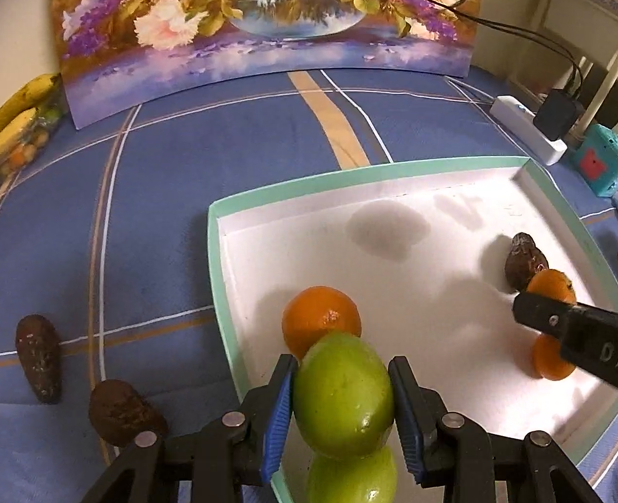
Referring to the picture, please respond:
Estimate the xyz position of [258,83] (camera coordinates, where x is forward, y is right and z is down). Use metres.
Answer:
(0.315, -0.064, -0.201)

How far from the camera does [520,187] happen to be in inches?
9.48

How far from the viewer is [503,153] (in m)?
0.272

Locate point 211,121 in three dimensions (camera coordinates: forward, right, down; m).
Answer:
(0.265, -0.097, -0.128)

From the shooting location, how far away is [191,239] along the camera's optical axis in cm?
19.2

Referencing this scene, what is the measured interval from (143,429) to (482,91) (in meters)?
0.558

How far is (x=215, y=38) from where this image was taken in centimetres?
28.1

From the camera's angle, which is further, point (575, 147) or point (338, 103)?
point (575, 147)

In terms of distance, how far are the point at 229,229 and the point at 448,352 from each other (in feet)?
0.505

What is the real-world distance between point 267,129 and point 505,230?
22.3 centimetres

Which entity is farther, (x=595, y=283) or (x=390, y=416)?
(x=595, y=283)

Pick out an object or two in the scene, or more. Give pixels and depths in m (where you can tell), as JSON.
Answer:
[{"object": "flower painting", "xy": [266, 4]}, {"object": "green fruit", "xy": [351, 497], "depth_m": 0.082}, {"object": "blue checked cloth", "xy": [164, 194], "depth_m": 0.212}]

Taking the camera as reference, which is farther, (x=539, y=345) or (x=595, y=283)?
(x=595, y=283)

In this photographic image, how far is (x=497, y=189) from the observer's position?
9.25 inches

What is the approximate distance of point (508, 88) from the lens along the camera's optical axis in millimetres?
424

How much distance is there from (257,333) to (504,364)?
0.152m

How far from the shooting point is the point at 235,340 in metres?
0.133

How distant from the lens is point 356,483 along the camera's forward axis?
85 millimetres
